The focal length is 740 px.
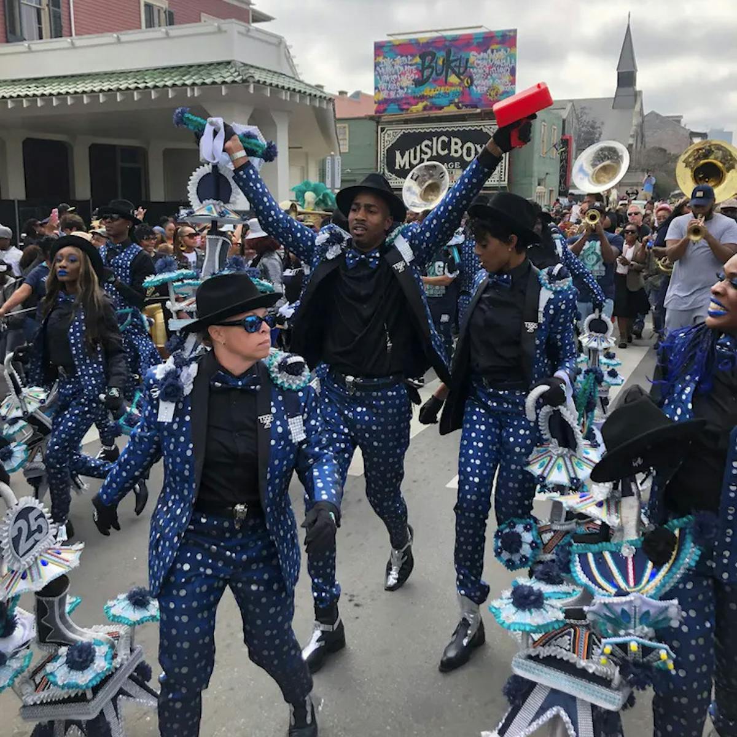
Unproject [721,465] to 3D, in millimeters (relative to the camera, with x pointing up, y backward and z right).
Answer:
(-323, -2473, 1174)

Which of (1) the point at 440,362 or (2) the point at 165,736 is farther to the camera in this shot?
(1) the point at 440,362

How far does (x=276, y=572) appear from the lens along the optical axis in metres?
2.71

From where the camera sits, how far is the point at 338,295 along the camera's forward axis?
3.80m

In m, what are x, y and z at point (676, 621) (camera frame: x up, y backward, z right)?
(-0.80, -2.35, 0.97)

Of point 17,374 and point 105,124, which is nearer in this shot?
point 17,374

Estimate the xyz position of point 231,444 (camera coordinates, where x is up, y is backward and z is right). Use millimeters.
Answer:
(-266, -2611, -482)

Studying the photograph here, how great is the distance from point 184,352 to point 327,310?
111 cm

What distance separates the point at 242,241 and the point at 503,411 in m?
6.43

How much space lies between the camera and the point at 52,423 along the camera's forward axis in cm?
502

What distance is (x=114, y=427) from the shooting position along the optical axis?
5387 mm

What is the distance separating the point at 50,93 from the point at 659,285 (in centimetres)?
1250

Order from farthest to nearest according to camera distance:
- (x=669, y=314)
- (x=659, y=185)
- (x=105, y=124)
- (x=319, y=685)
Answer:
(x=659, y=185) > (x=105, y=124) > (x=669, y=314) > (x=319, y=685)

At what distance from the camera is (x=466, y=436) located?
3617mm

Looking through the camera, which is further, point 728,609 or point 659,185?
point 659,185

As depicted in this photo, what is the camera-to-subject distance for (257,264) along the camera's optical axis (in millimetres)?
8109

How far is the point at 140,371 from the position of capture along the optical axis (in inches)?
290

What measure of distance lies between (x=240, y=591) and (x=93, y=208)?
1875 centimetres

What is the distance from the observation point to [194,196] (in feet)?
12.8

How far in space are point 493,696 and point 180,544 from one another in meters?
1.66

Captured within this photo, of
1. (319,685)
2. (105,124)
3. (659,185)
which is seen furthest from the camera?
(659,185)

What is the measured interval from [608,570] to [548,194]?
42.3 meters

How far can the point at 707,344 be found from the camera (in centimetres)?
259
